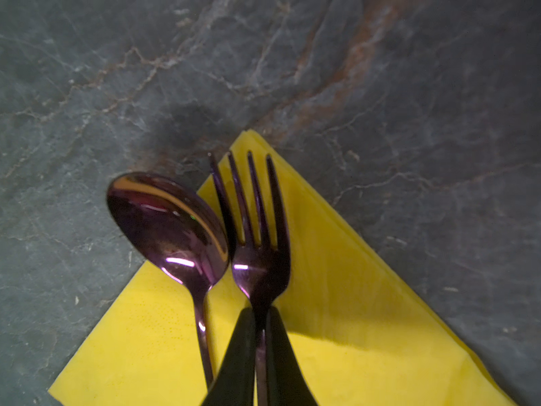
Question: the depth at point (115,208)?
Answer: 3.0 inches, roughly.

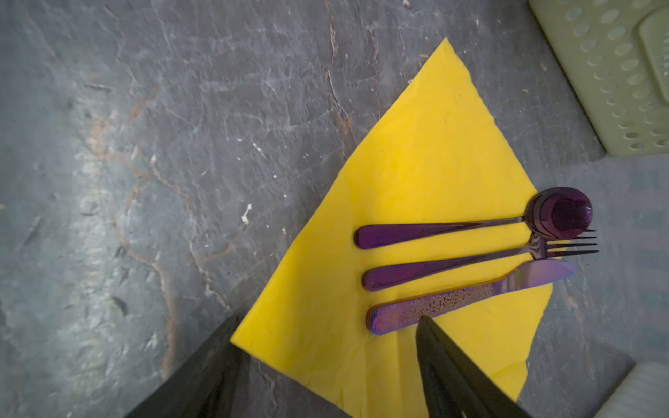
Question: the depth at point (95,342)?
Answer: 3.2 inches, roughly.

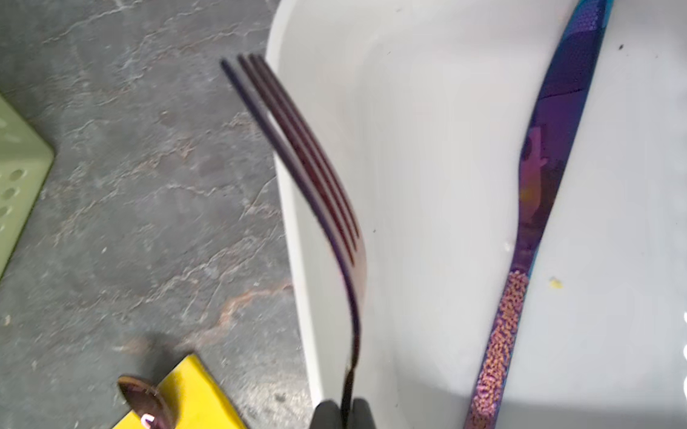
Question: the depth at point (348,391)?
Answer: 4.4 inches, roughly.

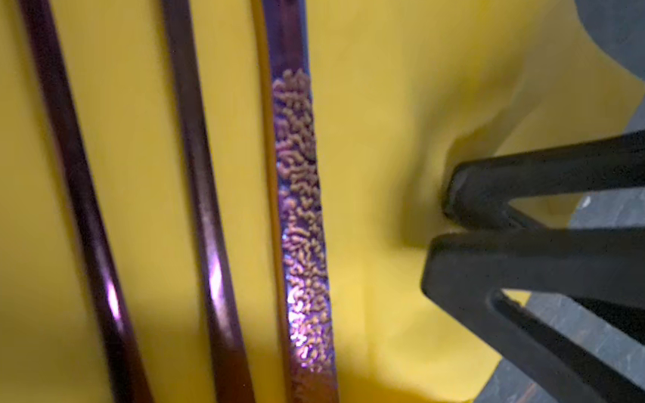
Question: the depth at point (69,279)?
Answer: 3.3 inches, roughly.

